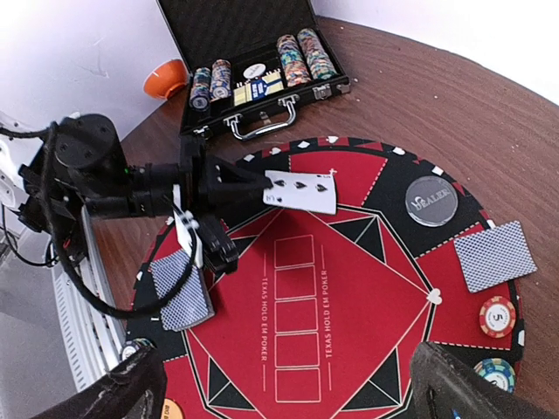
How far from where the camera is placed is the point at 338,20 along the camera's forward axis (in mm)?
595

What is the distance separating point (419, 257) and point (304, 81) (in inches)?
12.34

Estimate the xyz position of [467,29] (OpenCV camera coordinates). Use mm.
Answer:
(309, -298, 369)

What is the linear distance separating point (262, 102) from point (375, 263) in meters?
0.30

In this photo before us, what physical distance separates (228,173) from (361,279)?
184 mm

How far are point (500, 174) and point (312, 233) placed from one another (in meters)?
0.25

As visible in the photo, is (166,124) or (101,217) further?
(166,124)

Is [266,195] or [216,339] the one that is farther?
[266,195]

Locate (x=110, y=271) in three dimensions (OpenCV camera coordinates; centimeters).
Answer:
(-27.9, 10.5, 41.6)

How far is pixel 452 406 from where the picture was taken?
6.6cm

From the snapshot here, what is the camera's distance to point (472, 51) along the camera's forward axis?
0.39 metres

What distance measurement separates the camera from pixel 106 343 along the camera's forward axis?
0.35 m

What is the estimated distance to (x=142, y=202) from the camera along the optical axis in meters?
0.28

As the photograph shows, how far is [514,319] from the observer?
212 mm

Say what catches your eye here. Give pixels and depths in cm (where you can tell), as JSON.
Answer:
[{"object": "clear dealer disc", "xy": [430, 201]}, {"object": "orange bowl", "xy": [164, 78], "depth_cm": 58.7}, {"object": "white-faced playing card", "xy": [301, 193], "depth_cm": 35.6}]

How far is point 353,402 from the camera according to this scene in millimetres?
233

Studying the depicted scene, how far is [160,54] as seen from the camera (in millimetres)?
601

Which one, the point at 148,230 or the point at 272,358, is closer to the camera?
the point at 272,358
